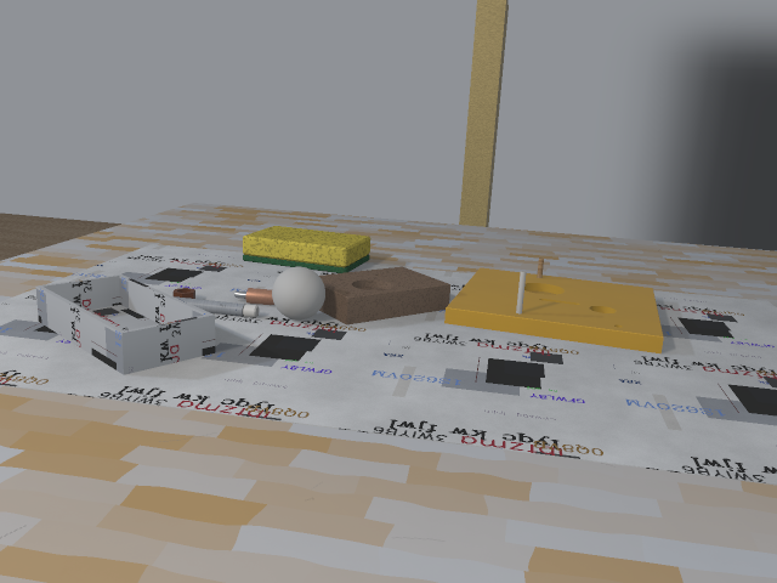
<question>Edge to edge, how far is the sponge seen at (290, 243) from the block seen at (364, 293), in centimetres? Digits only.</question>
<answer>6.9</answer>
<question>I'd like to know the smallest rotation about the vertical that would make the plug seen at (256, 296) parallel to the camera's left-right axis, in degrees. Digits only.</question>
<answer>8</answer>
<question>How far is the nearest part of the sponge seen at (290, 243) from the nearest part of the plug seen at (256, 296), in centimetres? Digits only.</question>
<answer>12.0</answer>
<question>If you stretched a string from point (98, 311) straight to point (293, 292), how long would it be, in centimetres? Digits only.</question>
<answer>14.3</answer>
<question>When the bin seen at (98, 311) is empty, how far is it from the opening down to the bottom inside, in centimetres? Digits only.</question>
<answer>2.3</answer>
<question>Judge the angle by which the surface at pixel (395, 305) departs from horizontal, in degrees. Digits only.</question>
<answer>90</answer>
